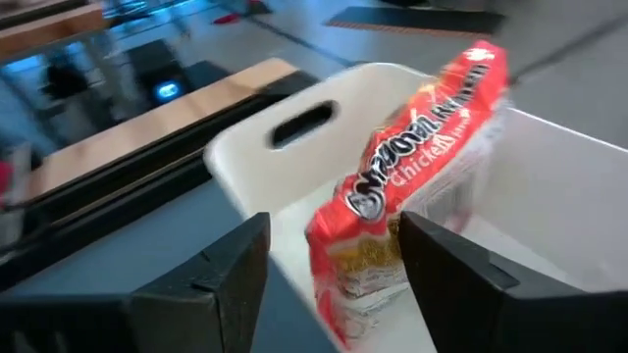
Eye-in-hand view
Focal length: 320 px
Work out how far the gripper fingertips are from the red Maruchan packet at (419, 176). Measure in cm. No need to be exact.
approximately 3 centimeters
